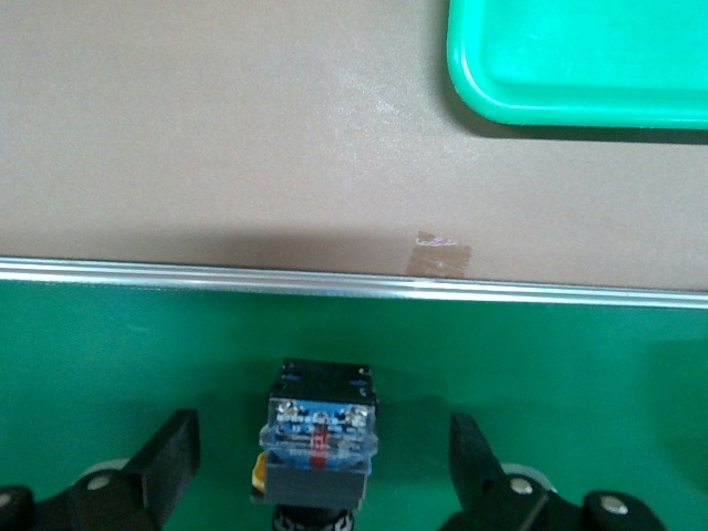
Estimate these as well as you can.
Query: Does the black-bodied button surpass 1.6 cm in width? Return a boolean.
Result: True
